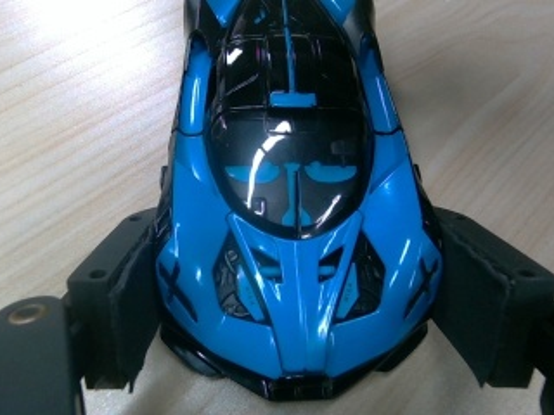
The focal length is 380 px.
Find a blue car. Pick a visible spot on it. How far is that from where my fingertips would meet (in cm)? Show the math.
Where the fingertips would meet: at (288, 232), depth ≈ 11.4 cm
Blue car: at (298, 263), depth ≈ 7.6 cm
Forward = object depth - fingertip depth = 7.6 - 11.4 = -3.8 cm
Right of the fingertips ≈ -0.1 cm
Down from the fingertips ≈ 0.4 cm
Distance = √(forward² + right² + down²) = √((-3.8)² + (-0.1)² + 0.4²) = 3.8 cm
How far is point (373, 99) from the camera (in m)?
0.096
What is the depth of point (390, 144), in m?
0.090
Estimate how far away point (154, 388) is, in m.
0.093
